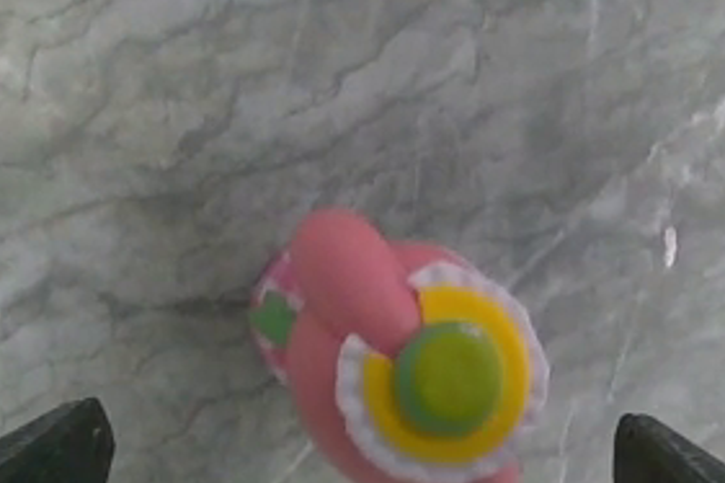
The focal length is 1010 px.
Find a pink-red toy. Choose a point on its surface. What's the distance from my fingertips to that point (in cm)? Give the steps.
Where the fingertips would meet: at (356, 429), depth ≈ 14.9 cm
Pink-red toy: at (408, 360), depth ≈ 14.7 cm
Ahead = object depth − fingertip depth = 14.7 − 14.9 = -0.2 cm
Right of the fingertips ≈ 0.8 cm
Down from the fingertips ≈ -1.0 cm
Distance = √(ahead² + right² + down²) = √((-0.2)² + 0.8² + (-1.0)²) = 1.3 cm
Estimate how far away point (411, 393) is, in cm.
14.7
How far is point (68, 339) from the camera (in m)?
0.184
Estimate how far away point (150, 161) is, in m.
0.180
